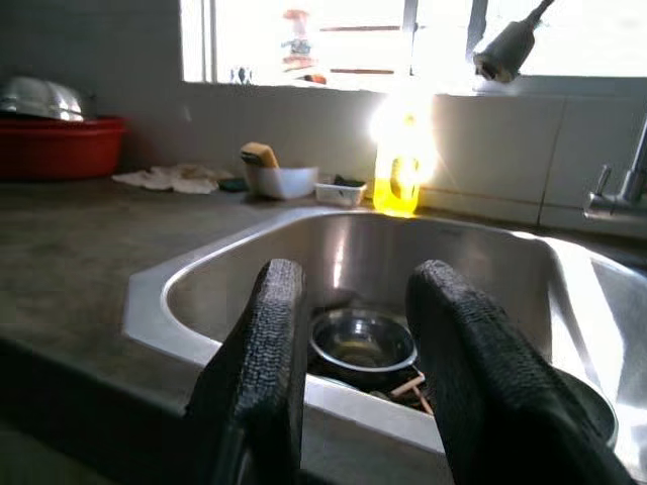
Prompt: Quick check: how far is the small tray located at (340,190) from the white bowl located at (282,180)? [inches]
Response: ~3.8 in.

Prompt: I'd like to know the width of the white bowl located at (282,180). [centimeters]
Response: ~5.3 cm.

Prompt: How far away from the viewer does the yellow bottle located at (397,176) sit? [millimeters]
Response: ~655 mm.

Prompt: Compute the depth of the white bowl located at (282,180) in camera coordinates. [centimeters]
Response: ~68.7 cm.

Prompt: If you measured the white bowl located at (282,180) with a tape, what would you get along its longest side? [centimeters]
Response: ~11.6 cm.

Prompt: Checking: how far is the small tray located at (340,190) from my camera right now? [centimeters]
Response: ~68.7 cm.

